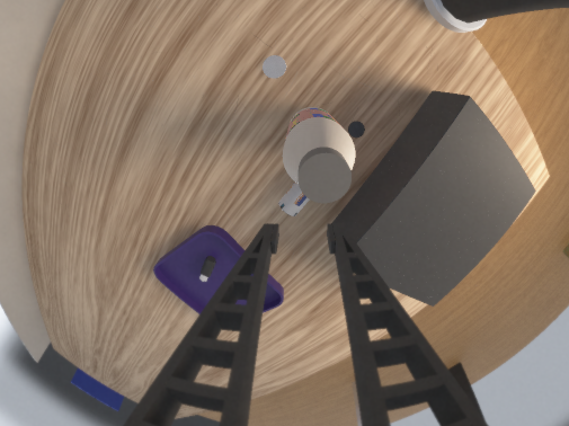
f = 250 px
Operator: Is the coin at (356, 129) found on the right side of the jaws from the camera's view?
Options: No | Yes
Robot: Yes
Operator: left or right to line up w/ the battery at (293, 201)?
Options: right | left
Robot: left
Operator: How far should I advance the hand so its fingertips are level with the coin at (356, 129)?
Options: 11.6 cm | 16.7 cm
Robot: 16.7 cm
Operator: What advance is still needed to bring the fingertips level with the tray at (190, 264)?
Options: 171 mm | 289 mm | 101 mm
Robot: 171 mm
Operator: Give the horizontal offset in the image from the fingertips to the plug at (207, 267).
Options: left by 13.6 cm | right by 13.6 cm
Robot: left by 13.6 cm
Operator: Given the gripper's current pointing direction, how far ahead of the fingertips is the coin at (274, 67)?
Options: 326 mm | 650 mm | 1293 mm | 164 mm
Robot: 164 mm
